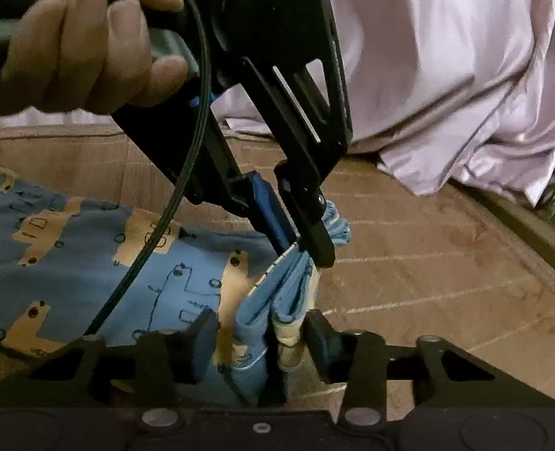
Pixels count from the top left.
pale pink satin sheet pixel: (442, 55)
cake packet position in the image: Can't see any cake packet
